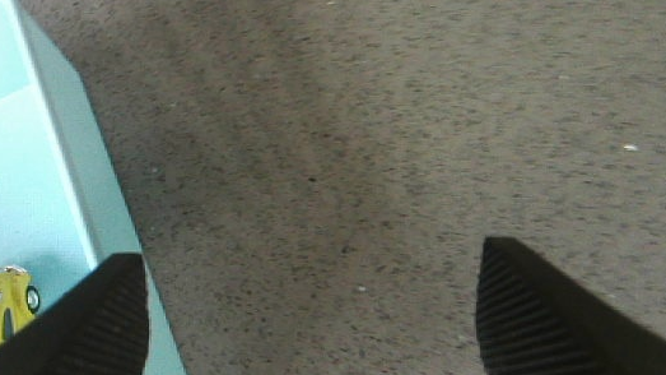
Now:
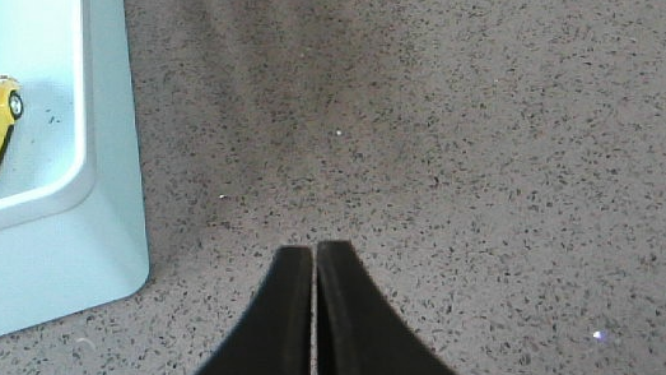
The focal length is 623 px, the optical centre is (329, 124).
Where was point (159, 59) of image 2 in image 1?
[160, 207]
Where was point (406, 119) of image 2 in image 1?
[423, 269]
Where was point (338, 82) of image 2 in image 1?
[349, 226]
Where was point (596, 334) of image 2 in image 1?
out of view
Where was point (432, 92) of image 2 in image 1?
[442, 233]
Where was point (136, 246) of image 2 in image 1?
out of view
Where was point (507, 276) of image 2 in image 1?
out of view
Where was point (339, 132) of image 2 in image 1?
[361, 290]
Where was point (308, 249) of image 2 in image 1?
on the gripper
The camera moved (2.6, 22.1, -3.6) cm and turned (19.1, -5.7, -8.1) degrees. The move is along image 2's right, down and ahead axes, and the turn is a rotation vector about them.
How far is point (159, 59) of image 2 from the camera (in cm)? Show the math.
In image 1: (160, 207)
Lens distortion: small
With the camera's turn undone = (160, 207) rotated by (-19.1, 5.7, 8.1) degrees = (186, 408)
Parallax in y = 408 - 59 = 349 px
Pixels from centre = 408 - 124 = 284 px
Depth = (focal length · move down - pixels from centre · move ahead) / parallax = (623 · 22.1 - 284 · (-3.6)) / 349 = (13768.3 - (-1022.4)) / 349 = 14790.7 / 349 = 42.4 cm
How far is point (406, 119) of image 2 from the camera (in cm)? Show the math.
In image 1: (423, 269)
Lens distortion: small
With the camera's turn undone = (423, 269) rotated by (-19.1, 5.7, 8.1) degrees = (466, 542)
Parallax in y = 542 - 119 = 423 px
Pixels from centre = 542 - 124 = 418 px
Depth = (focal length · move down - pixels from centre · move ahead) / parallax = (623 · 22.1 - 418 · (-3.6)) / 423 = (13768.3 - (-1504.8)) / 423 = 15273.1 / 423 = 36.1 cm
